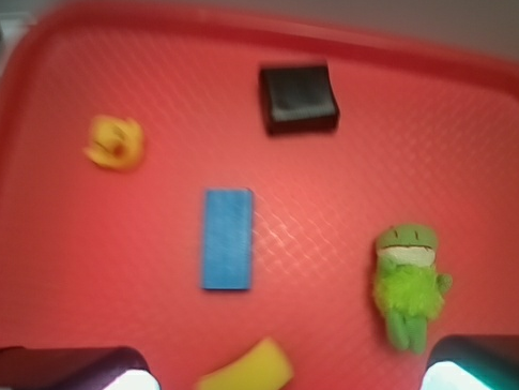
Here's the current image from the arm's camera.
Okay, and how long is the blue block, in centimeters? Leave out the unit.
6.2
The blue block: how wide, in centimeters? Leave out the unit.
2.9
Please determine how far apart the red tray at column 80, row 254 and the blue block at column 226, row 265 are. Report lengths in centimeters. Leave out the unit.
9.6
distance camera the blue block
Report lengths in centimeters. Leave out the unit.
21.8
